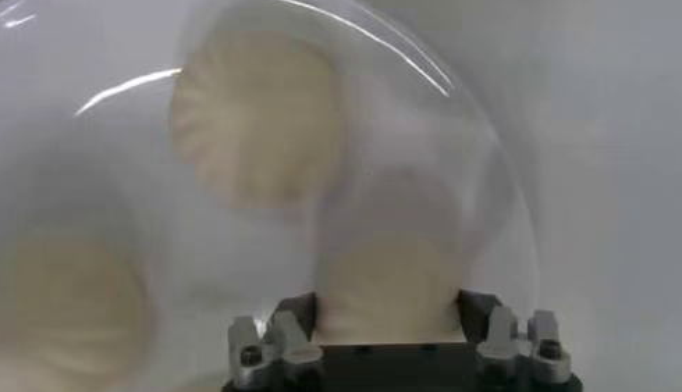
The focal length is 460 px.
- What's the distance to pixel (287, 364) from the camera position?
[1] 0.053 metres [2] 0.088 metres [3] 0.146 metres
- 3
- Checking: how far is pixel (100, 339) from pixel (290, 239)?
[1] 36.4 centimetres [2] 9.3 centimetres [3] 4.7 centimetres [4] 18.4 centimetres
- 2
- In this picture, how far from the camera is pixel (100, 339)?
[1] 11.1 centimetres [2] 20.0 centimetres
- 2
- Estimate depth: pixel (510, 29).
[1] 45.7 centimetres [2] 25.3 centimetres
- 2
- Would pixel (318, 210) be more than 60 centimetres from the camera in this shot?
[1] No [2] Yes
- 1
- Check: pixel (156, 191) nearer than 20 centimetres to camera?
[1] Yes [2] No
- 2
